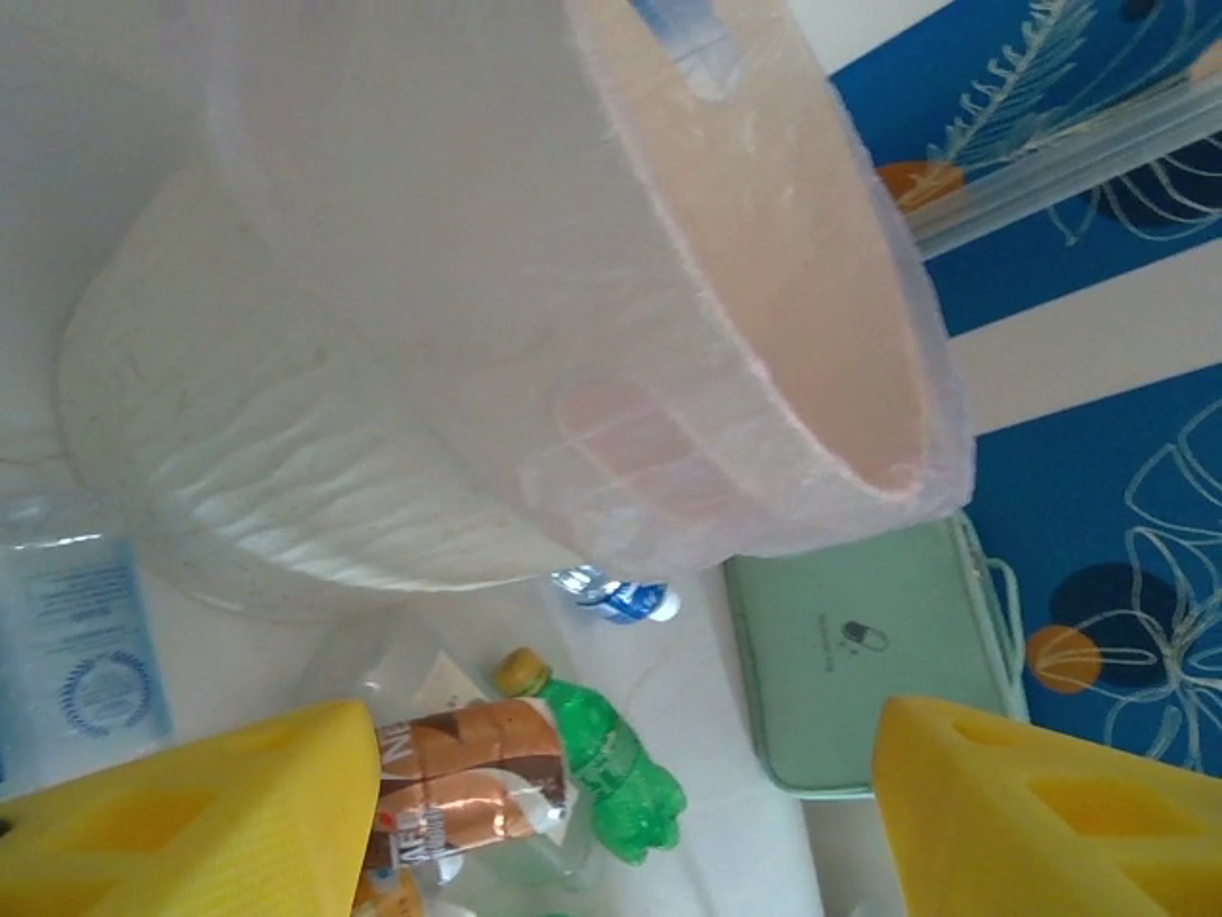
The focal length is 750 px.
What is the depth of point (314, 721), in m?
0.084
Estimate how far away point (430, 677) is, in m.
0.365
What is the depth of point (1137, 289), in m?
0.708
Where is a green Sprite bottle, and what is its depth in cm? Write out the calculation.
Pixel: (638, 797)
Edges: (531, 649), (664, 850)
Size in the image = sqrt((664 - 531)**2 + (850 - 649)**2) = 241 px
Actual size ~ 15.7 cm
Distance = focal length * actual size / size in the image = 750 * 15.7 / 241 = 48.9 cm
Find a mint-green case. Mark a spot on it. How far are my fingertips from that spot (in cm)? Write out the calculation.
Where the fingertips would meet: pixel (624, 736), depth ~ 9.4 cm
Mint-green case: pixel (846, 629), depth ~ 67.4 cm
Forward = object depth - fingertip depth = 67.4 - 9.4 = 58.0 cm
Right of the fingertips ~ 21.0 cm
Down from the fingertips ~ 12.0 cm
Distance = sqrt(forward**2 + right**2 + down**2) = sqrt(58.0**2 + 21.0**2 + 12.0**2) = 62.8 cm
